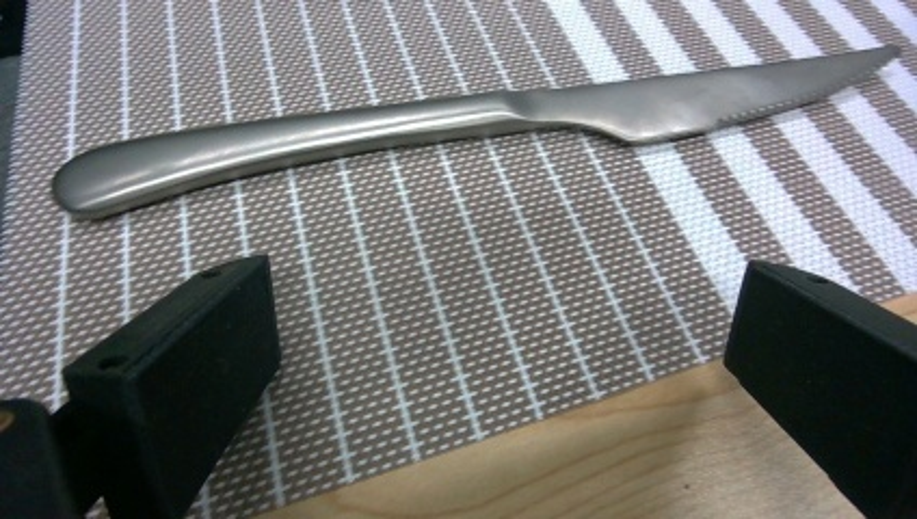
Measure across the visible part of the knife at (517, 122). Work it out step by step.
Actual span ≈ 21.9 cm
Opposite edges: (52, 186), (872, 74)
Apparent span = √((872 - 52)² + (186 - 74)²) = 828 px
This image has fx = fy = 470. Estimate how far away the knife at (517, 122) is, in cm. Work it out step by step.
Distance from the camera = focal length × actual span / apparent span = 470 × 21.9 / 828 = 12.4 cm
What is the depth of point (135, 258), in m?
0.104
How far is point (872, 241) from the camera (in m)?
0.118
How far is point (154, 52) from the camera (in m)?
0.132
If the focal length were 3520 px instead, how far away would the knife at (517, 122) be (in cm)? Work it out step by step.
Distance from the camera = focal length × actual span / apparent span = 3520 × 21.9 / 828 = 93.1 cm
